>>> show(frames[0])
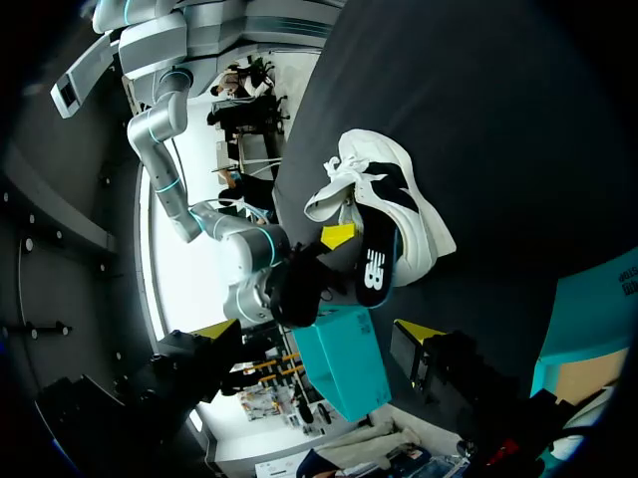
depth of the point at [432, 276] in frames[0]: 1.0 feet
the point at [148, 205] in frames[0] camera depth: 8.9 feet
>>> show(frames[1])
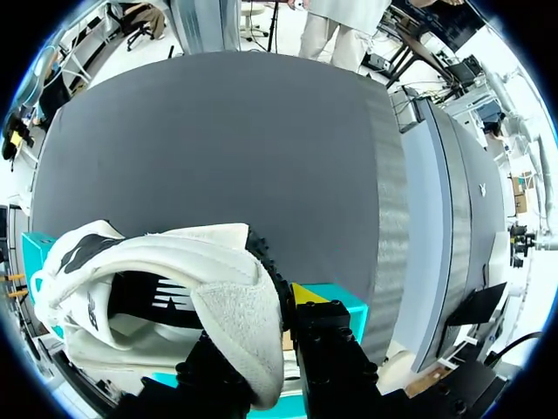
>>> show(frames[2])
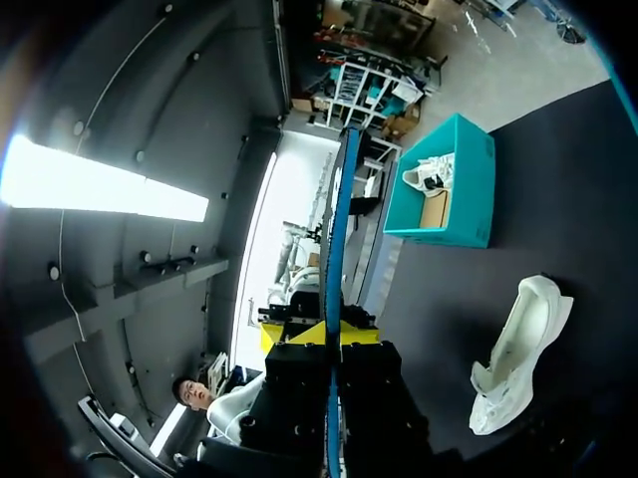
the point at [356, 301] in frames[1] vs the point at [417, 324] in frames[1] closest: the point at [356, 301] in frames[1]
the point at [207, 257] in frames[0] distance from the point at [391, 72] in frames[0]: 10.8 feet
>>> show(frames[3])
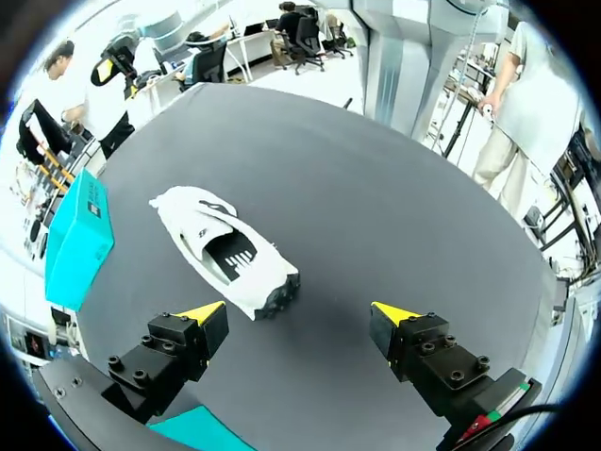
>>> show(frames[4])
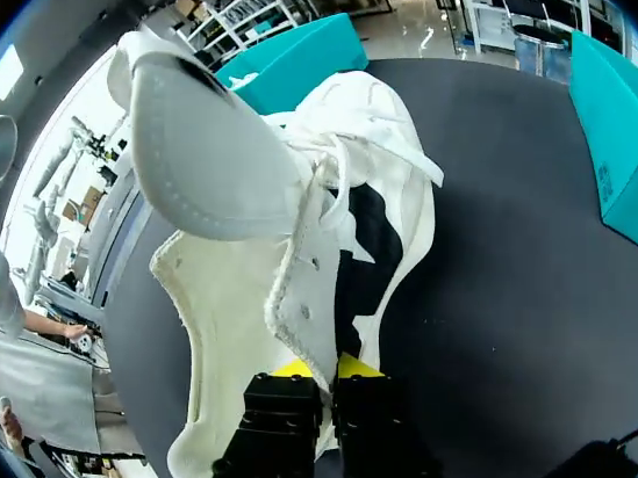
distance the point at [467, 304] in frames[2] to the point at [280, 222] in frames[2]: 14.9 feet
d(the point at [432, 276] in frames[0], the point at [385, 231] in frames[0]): 0.4 feet
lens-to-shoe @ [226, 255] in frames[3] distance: 0.8 feet
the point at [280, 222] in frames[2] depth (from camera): 15.2 feet
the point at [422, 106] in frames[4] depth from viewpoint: 1.0 feet
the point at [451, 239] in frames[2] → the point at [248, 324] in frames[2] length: 7.3 feet
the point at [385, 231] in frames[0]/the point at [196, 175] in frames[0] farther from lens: the point at [196, 175] in frames[0]
